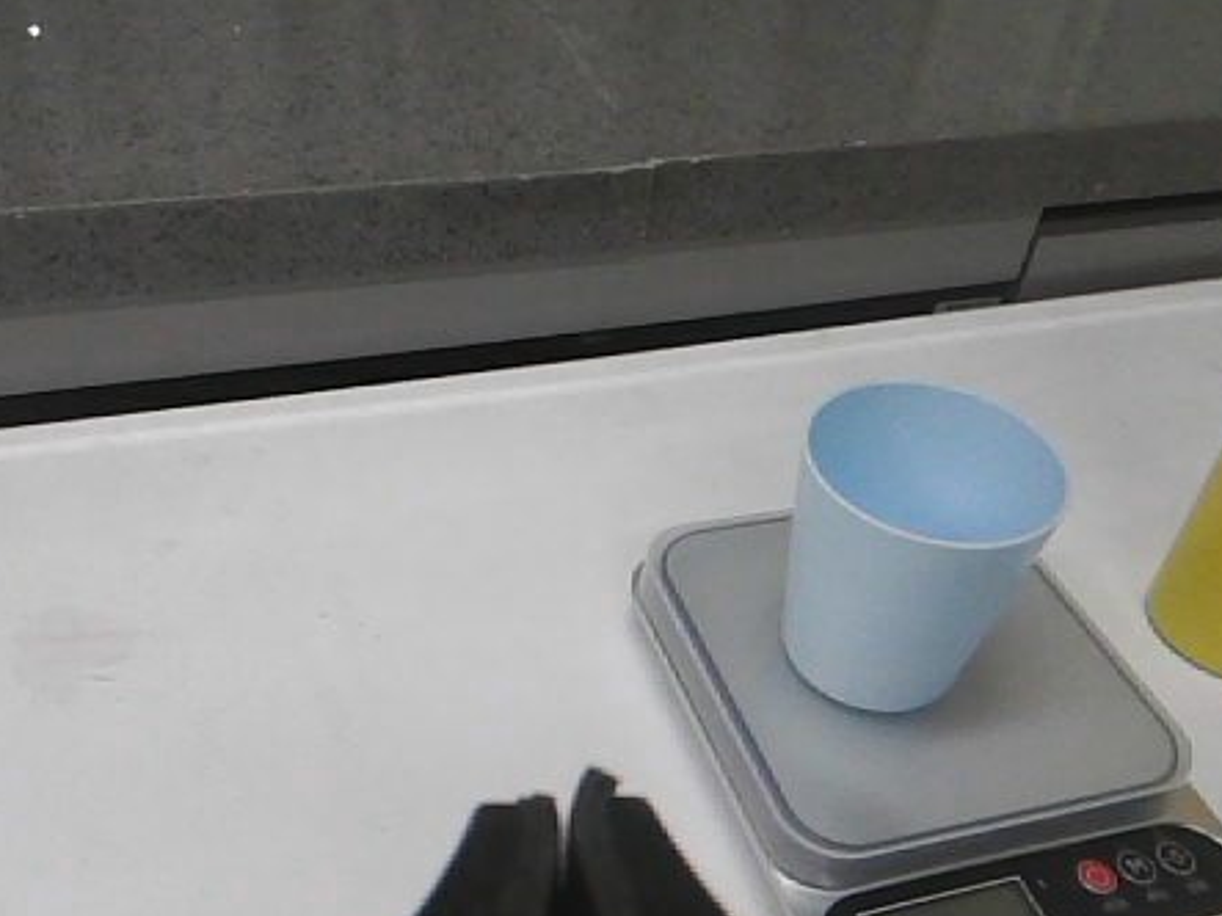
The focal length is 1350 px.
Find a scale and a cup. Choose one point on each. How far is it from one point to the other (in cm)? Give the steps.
Scale: pixel (1013, 887), depth ≈ 40.0 cm
Cup: pixel (928, 486), depth ≈ 41.9 cm
Offset across the image ≈ 12.1 cm
Depth offset = 41.9 − 40.0 = 1.9 cm
Total distance = √(offset across the image² + depth offset²) = √(12.1² + 1.9²) = 12.2 cm
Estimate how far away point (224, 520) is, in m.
0.517
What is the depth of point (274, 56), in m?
0.594
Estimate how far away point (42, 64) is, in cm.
56.7
